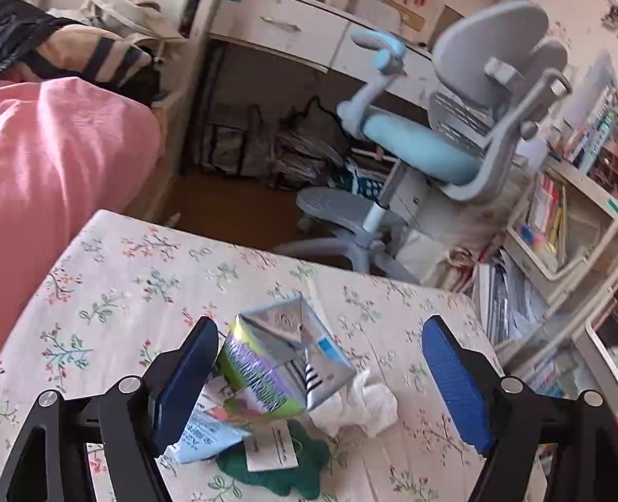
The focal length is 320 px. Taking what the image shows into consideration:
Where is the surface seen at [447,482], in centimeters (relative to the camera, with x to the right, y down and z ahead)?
(11.4, 19.7, 19.3)

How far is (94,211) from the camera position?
0.986 feet

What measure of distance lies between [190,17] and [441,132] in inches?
30.17

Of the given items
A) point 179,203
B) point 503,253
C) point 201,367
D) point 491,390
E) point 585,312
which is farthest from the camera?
point 179,203

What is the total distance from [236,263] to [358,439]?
20.1 centimetres

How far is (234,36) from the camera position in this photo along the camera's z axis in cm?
78.3

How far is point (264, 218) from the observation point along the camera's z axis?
120.8cm

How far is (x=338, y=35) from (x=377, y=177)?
26.95 inches

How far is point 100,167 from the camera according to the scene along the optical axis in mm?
317

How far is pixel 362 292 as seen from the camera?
13.68 inches

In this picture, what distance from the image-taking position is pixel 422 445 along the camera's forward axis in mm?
220

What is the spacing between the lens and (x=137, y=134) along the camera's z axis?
407mm

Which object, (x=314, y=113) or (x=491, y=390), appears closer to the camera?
(x=491, y=390)

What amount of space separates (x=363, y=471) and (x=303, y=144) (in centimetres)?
131.3

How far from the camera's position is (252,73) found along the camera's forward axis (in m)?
1.303

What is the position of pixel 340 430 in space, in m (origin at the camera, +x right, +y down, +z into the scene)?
(0.024, 0.138, 0.215)

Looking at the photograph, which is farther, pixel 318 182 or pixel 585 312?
pixel 318 182

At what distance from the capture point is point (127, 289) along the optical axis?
0.777ft

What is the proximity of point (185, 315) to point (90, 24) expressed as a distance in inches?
31.91

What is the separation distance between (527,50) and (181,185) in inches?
47.83

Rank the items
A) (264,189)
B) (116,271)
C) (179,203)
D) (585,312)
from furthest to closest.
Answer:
(264,189), (179,203), (585,312), (116,271)

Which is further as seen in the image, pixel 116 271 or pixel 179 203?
pixel 179 203

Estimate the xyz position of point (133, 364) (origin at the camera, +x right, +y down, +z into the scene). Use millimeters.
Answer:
(-127, 83, 193)
